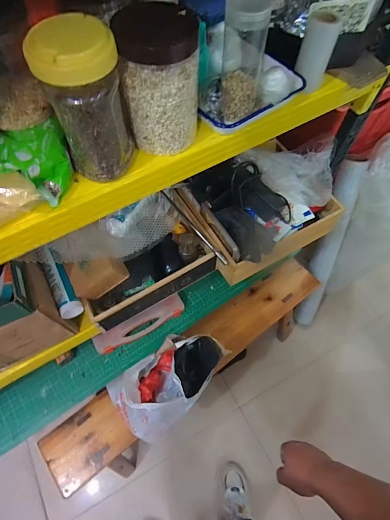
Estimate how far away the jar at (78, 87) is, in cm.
35.0
